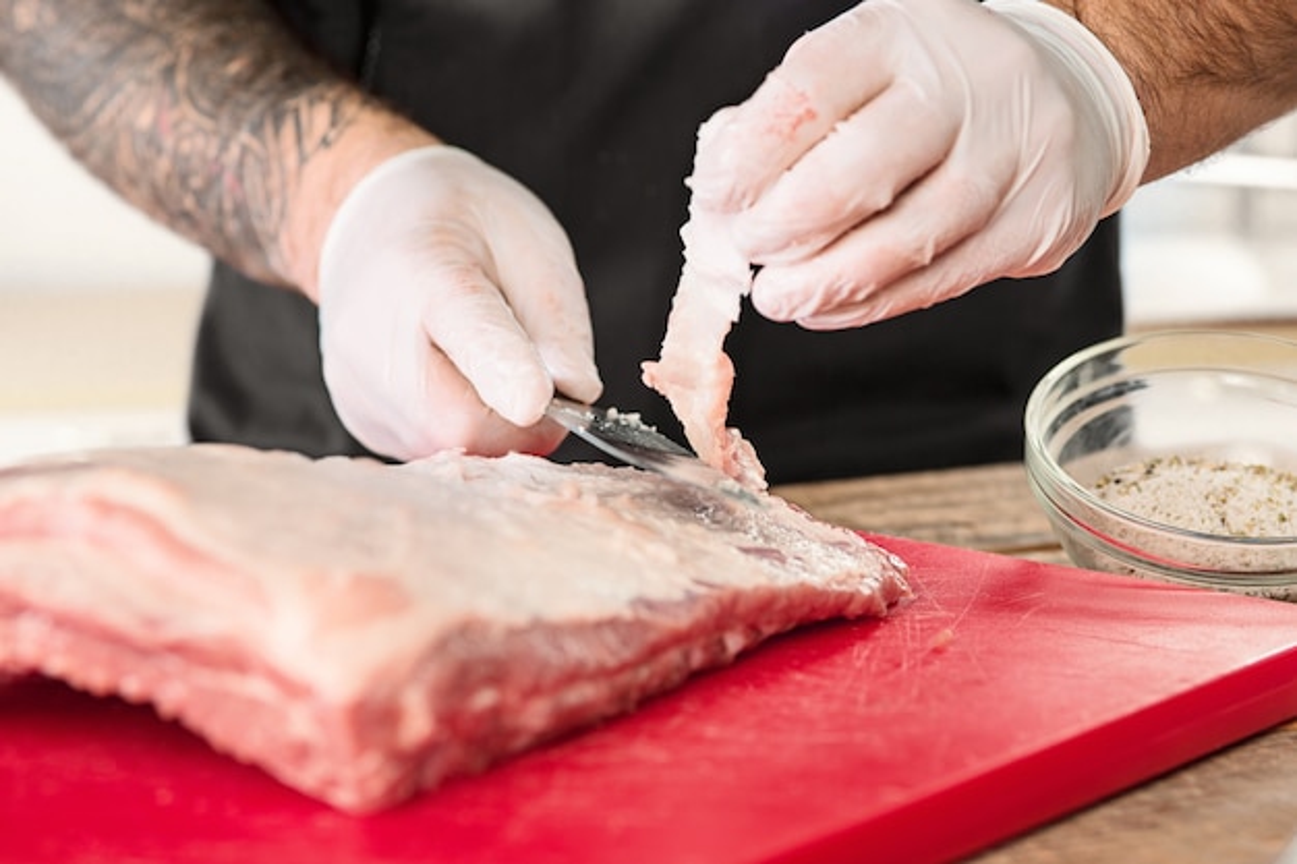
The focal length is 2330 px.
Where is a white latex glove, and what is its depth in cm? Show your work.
Pixel: (448, 309)
Edge pixels: (407, 152), (490, 454)
Span in the image = sqrt((490 - 407)^2 + (454 - 152)^2) = 313 px
Real span: about 10.9 cm
Depth = focal length * real span / span in the image = 2330 * 10.9 / 313 = 81.1 cm
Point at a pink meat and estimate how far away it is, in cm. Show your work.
Pixel: (705, 344)
Edge pixels: (705, 125), (713, 465)
Span in the image = sqrt((713 - 705)^2 + (465 - 125)^2) = 340 px
Real span: about 10.8 cm
Depth = focal length * real span / span in the image = 2330 * 10.8 / 340 = 74.0 cm
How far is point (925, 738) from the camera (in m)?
0.627
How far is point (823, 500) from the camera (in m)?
0.894
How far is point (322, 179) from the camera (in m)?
0.884
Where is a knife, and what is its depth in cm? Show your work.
Pixel: (641, 446)
Edge pixels: (550, 402), (757, 500)
Span in the image = sqrt((757 - 550)^2 + (500 - 402)^2) = 229 px
Real span: about 7.4 cm
Depth = focal length * real span / span in the image = 2330 * 7.4 / 229 = 75.3 cm
